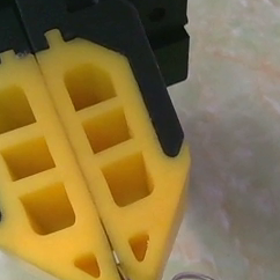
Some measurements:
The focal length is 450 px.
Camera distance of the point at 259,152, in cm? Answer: About 35.6 cm
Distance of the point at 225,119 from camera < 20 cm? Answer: No
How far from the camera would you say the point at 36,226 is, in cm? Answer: About 10.3 cm
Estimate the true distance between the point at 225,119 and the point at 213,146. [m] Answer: About 0.032 m
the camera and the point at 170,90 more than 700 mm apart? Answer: No
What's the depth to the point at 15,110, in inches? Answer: About 4.2 in
